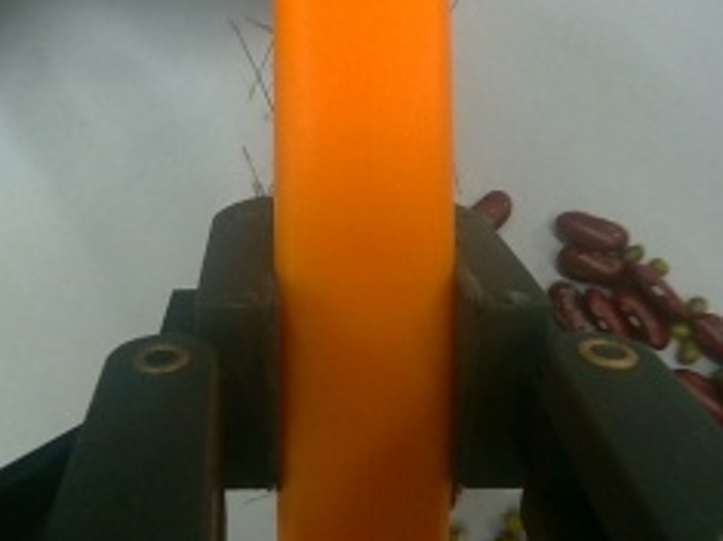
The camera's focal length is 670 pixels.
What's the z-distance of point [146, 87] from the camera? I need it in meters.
0.197 m
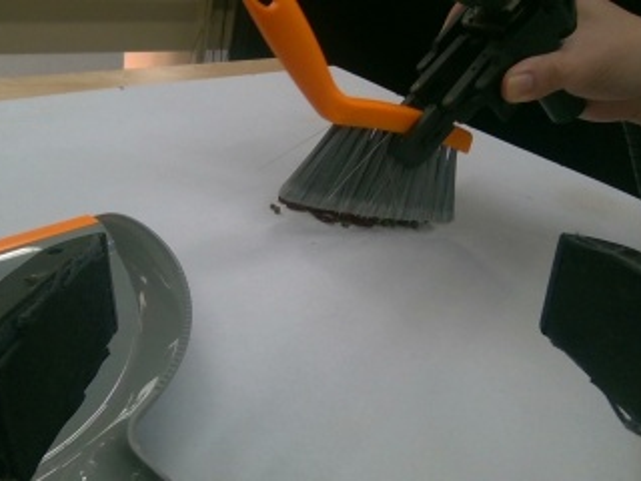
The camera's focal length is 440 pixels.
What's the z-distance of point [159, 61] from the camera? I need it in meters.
1.697 m
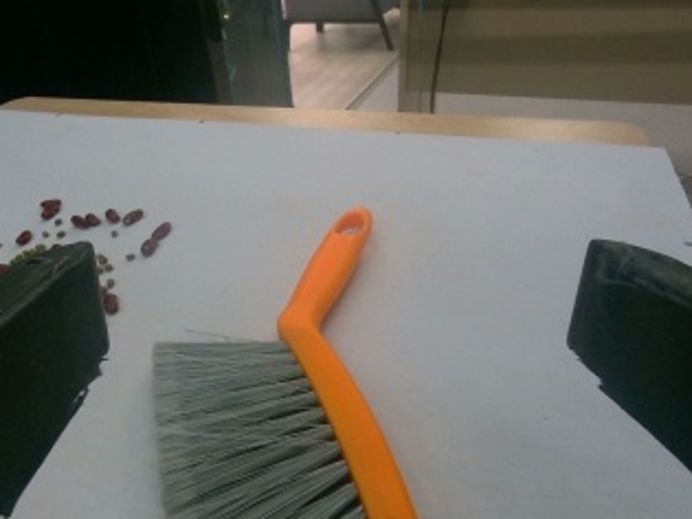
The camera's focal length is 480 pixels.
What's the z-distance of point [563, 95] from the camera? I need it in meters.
1.412 m
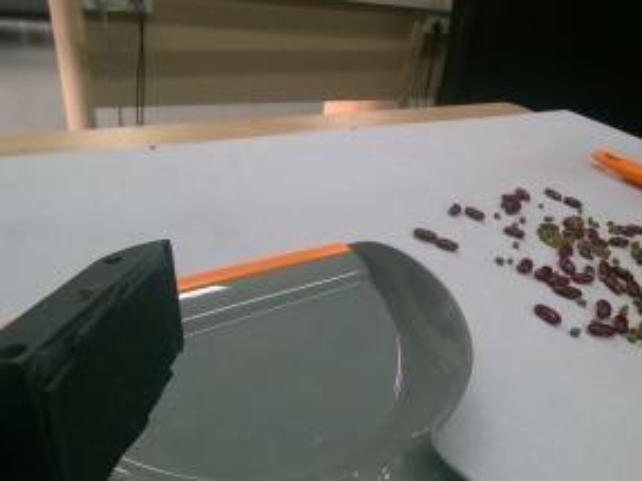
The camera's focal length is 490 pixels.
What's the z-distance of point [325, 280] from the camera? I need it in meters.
0.267 m
